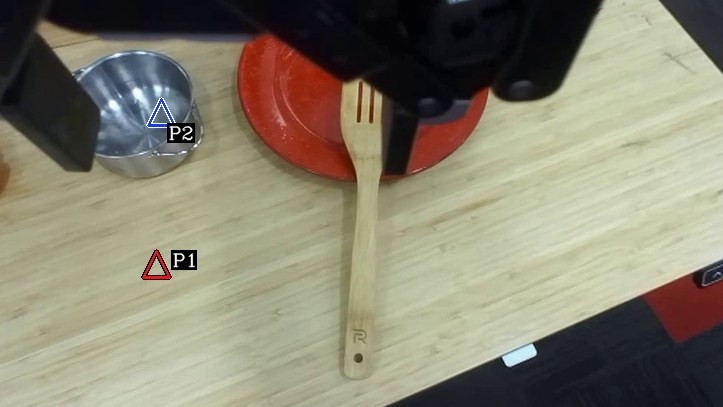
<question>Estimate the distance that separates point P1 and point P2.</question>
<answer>Somewhere around 14.5 centimeters.</answer>
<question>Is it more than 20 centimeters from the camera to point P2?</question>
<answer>Yes</answer>
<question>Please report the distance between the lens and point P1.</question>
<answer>Depth: 47.8 centimeters.</answer>
